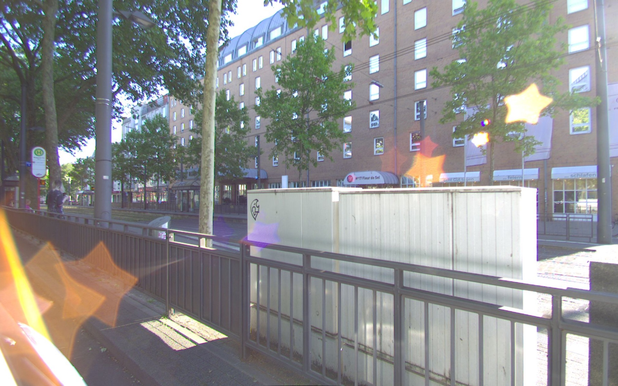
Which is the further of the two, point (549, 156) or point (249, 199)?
point (549, 156)

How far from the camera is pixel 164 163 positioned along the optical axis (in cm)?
3954

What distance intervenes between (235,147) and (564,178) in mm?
24802

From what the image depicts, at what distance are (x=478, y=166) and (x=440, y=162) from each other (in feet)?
10.1

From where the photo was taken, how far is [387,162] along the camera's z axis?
31.5 m

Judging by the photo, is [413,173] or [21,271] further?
[413,173]

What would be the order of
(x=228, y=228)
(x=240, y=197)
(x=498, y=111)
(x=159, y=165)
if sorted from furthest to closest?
(x=240, y=197)
(x=159, y=165)
(x=228, y=228)
(x=498, y=111)

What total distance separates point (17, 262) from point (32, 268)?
1514 millimetres

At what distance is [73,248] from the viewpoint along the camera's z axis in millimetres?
6656

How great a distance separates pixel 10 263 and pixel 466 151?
2376 cm

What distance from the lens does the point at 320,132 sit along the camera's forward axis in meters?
19.4

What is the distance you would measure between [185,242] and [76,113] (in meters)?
15.1

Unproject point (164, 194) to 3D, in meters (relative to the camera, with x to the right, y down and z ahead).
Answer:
(-29.19, 0.59, 67.13)

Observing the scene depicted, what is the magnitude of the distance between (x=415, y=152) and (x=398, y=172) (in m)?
2.36

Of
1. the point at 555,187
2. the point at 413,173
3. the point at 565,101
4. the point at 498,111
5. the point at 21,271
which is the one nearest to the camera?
the point at 21,271

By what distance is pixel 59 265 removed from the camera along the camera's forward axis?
656cm

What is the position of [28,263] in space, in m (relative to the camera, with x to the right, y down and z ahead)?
(-5.93, 1.49, 6.92)

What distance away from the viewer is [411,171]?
2986 centimetres

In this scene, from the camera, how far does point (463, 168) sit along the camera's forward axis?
26742mm

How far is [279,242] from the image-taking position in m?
12.1

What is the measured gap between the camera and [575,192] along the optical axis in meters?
21.9

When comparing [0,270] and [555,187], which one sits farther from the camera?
[555,187]

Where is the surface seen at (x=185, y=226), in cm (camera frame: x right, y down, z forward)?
(-731, 208, 1969)
